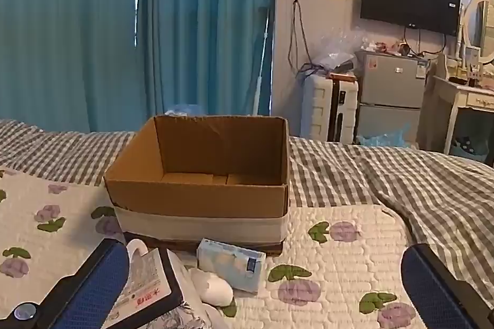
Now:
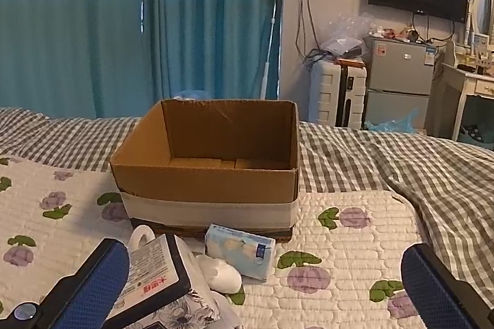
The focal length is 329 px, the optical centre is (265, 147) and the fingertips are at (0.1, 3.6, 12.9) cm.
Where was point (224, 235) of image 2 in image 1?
[216, 249]
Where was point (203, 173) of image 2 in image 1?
[195, 188]
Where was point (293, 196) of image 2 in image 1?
[283, 211]
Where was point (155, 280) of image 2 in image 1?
[148, 293]
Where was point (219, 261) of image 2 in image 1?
[211, 274]
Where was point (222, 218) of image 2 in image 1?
[213, 233]
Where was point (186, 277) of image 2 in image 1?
[178, 290]
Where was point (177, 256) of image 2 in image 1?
[169, 269]
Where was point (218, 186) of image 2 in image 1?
[210, 201]
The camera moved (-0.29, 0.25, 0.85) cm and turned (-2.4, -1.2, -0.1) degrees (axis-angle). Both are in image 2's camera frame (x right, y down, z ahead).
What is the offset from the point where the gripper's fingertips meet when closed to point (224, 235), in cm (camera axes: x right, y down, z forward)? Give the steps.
Match in image 1: (216, 249)
Lens distortion: small
Corrected for the turn = (216, 249) rotated by (2.4, 1.2, 0.1) degrees = (223, 234)
Shift in x = 223 - 224 = -1 px, too small to triangulate
Depth by eye ≈ 33.4 cm
Right of the camera ≈ -4.3 cm
Down from the camera ≈ 9.2 cm
From the fingertips = (right, down, depth) - fingertips = (-4.3, 9.2, 33.4) - (0.1, 3.6, 12.9) = (-4.4, 5.6, 20.5) cm
If I closed now, would that point be between the fingertips? no
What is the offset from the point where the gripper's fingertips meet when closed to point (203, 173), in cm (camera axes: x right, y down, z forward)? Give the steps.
Match in image 1: (195, 188)
Lens distortion: small
Corrected for the turn = (195, 188) rotated by (2.4, 1.2, 0.1) degrees = (202, 174)
Shift in x = 202 - 203 = -1 px, too small to triangulate
Depth by eye ≈ 34.7 cm
Right of the camera ≈ -6.7 cm
Down from the camera ≈ 2.7 cm
From the fingertips = (right, down, depth) - fingertips = (-6.7, 2.7, 34.7) - (0.1, 3.6, 12.9) = (-6.8, -0.9, 21.8) cm
If I closed now, would that point be between the fingertips? no
